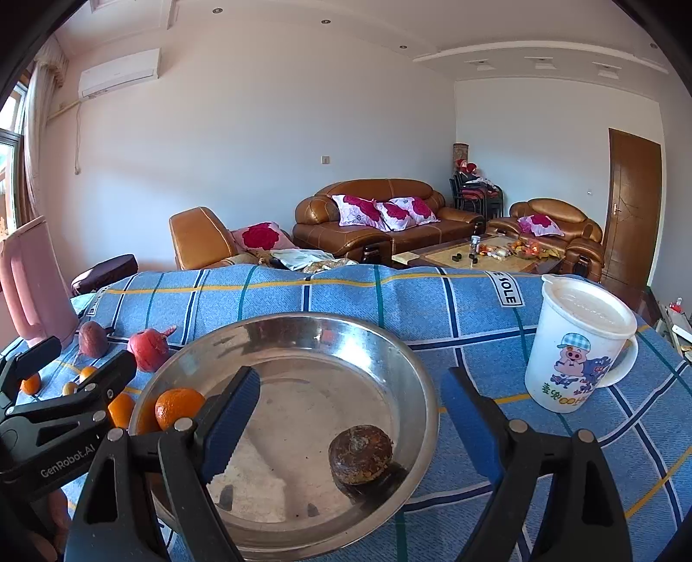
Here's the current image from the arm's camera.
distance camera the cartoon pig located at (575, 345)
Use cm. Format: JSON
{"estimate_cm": 13.9}

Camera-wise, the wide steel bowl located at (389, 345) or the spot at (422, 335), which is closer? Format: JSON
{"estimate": "wide steel bowl located at (389, 345)"}

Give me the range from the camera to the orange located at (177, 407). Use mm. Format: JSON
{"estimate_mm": 155}

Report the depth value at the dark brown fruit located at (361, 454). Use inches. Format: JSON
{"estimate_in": 5.5}

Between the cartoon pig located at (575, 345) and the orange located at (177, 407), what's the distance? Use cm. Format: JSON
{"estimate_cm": 29.7}

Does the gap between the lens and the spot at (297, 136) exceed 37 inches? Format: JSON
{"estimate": true}

